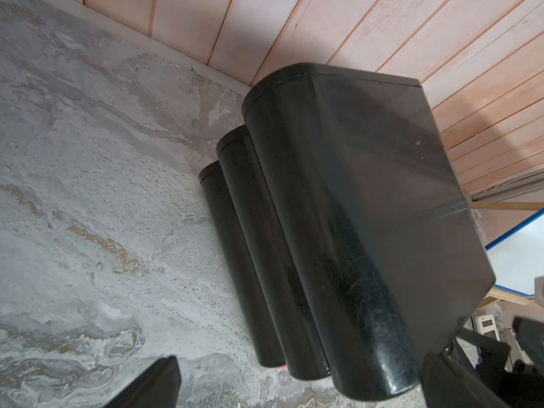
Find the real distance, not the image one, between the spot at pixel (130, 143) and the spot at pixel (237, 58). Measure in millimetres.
182 millimetres.
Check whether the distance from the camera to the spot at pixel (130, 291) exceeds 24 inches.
No.
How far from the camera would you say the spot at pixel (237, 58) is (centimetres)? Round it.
37 centimetres.
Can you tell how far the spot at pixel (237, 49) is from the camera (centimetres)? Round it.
36 centimetres.
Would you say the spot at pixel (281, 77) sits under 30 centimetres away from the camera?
Yes.
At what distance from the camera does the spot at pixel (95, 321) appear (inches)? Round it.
9 inches.
